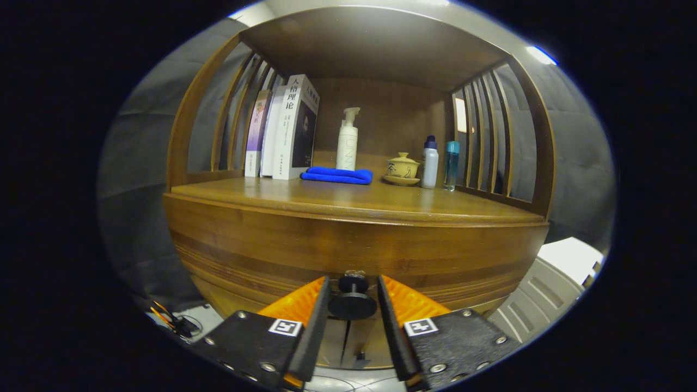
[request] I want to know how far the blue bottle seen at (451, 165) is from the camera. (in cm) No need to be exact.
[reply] 39 cm
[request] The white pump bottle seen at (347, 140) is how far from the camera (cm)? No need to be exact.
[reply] 37 cm
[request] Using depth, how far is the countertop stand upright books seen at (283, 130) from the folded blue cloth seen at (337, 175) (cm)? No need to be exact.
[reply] 15 cm
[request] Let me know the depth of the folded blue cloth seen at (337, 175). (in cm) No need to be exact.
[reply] 35 cm
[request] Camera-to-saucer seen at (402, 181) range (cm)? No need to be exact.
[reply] 37 cm
